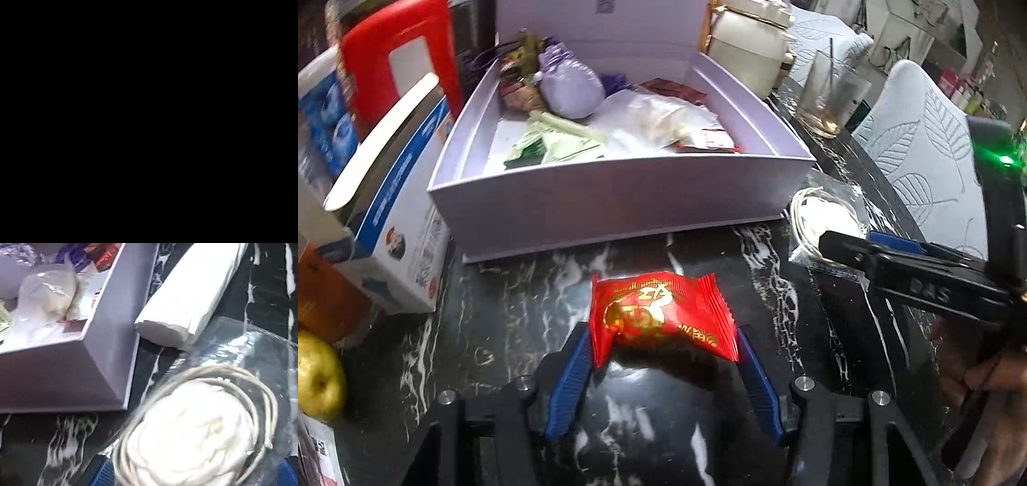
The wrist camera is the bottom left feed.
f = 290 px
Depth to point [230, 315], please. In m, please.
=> It's roughly 0.188 m from the lens.
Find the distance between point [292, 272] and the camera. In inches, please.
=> I'd say 8.0 in.
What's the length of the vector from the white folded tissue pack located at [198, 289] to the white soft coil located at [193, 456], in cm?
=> approx 11.2 cm
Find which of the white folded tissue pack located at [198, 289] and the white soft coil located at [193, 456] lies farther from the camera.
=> The white folded tissue pack is more distant.
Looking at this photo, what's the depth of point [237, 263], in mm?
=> It's 212 mm away.
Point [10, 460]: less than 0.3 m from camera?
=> yes
